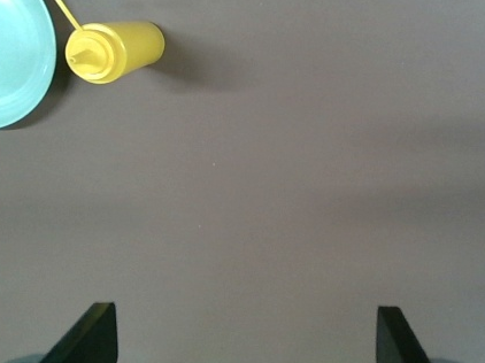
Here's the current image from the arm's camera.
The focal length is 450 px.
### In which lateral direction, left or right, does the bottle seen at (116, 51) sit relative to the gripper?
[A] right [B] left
B

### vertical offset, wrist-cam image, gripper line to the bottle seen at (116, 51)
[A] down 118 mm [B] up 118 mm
B

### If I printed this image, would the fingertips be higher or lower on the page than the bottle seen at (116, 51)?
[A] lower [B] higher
A

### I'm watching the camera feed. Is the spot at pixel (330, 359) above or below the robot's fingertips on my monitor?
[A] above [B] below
B

